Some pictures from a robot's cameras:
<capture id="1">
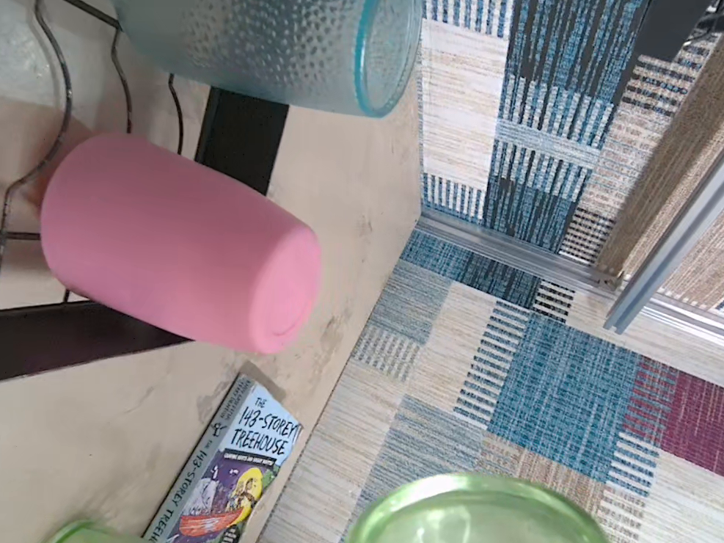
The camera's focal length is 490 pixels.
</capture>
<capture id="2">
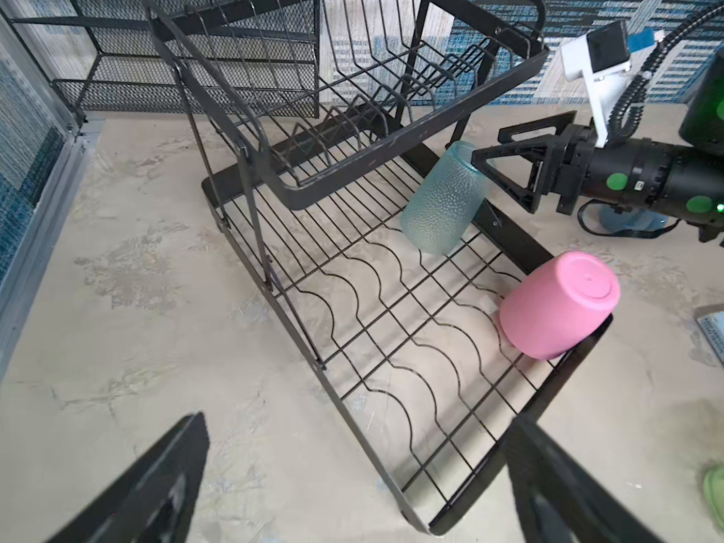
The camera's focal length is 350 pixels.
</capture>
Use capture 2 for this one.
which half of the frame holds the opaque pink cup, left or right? Right.
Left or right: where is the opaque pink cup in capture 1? Left.
